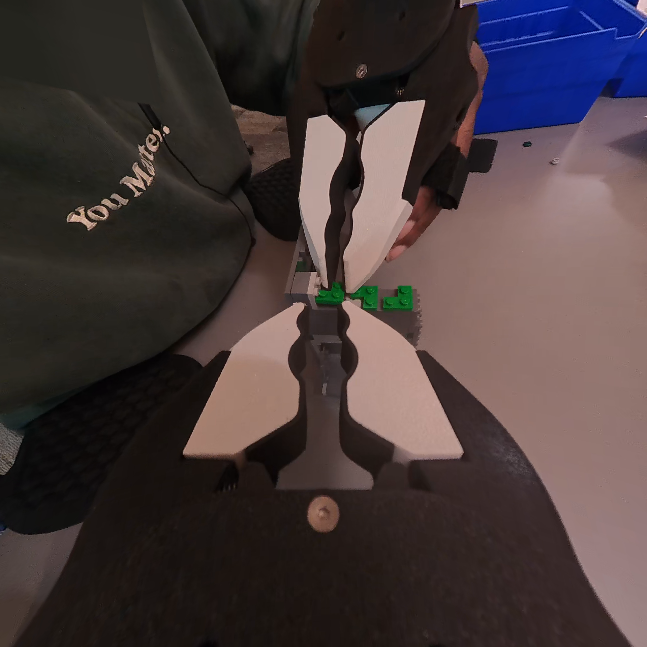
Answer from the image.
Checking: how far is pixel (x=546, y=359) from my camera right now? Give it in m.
Close to 0.234 m.

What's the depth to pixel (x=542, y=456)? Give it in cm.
19.9 cm, roughly.

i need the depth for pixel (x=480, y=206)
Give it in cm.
34.3 cm or so.

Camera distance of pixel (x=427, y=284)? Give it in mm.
Approximately 295 mm.

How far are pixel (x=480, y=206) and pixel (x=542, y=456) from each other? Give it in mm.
About 287 mm apart.

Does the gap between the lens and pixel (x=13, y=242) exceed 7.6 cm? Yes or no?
Yes.

